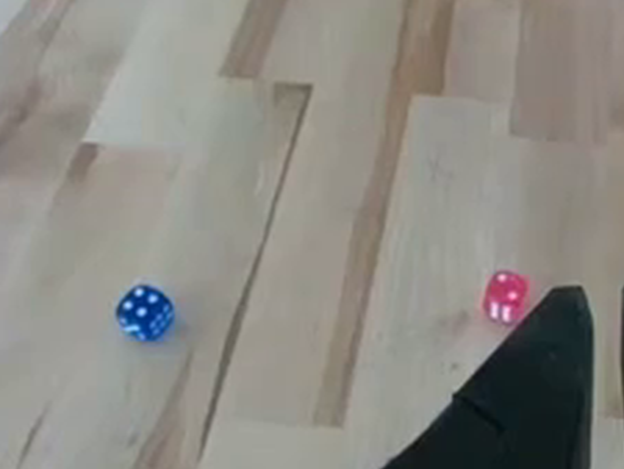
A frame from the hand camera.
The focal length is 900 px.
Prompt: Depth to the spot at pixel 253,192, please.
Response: ~37.4 centimeters

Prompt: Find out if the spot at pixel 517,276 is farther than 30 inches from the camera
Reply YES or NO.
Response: NO

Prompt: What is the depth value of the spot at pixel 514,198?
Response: ~35.6 centimeters

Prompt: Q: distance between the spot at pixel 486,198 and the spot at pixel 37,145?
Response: ~18.6 centimeters

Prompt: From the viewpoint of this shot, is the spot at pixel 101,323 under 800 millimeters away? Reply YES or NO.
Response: YES

